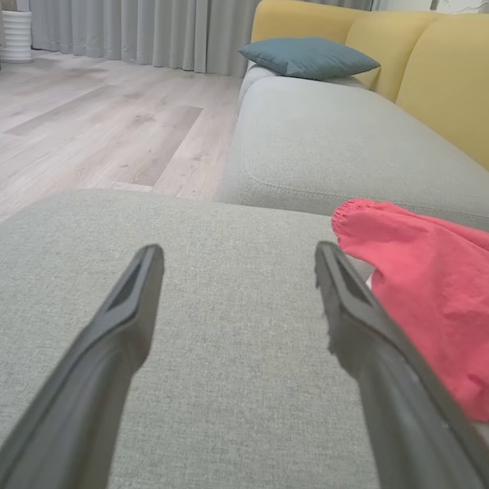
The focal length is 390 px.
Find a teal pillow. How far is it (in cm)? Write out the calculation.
Location: (308, 57)
Edge pixels: (248, 58), (371, 58)
Span in the image = 371 - 248 = 123 px
Real span ≈ 55.6 cm
Distance = focal length · real span / span in the image = 390 · 55.6 / 123 = 176.3 cm
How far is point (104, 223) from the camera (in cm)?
40.1
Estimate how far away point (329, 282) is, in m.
0.090
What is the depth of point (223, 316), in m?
0.288
